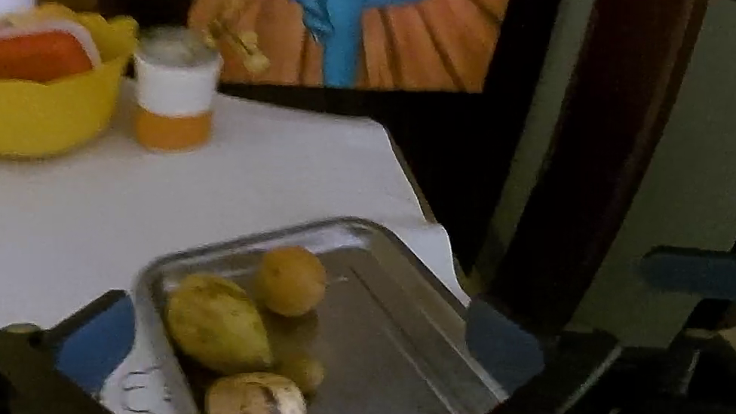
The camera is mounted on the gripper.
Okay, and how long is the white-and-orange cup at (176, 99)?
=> 12.1 centimetres
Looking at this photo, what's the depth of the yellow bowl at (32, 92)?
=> 41.7 centimetres
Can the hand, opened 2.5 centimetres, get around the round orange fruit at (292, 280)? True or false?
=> false
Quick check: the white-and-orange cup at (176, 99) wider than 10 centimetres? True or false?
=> false
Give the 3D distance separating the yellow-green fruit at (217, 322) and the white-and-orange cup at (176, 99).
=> 26.1 centimetres
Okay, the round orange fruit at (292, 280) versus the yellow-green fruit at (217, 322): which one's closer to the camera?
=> the yellow-green fruit
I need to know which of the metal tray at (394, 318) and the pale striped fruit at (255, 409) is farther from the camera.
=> the metal tray
